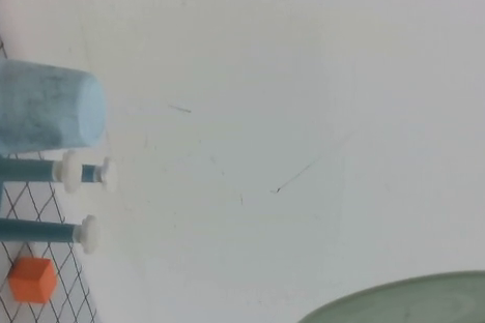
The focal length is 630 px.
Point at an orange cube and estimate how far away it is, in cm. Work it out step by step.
Pixel: (31, 277)
Edge pixels: (8, 278), (56, 281)
Apparent size = sqrt((56 - 8)^2 + (281 - 278)^2) = 48 px
Physical size: about 5.4 cm
Depth = focal length * physical size / apparent size = 630 * 5.4 / 48 = 70.9 cm
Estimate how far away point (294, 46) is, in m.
0.606
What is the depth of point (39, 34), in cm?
63.6
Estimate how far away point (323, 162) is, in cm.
68.7
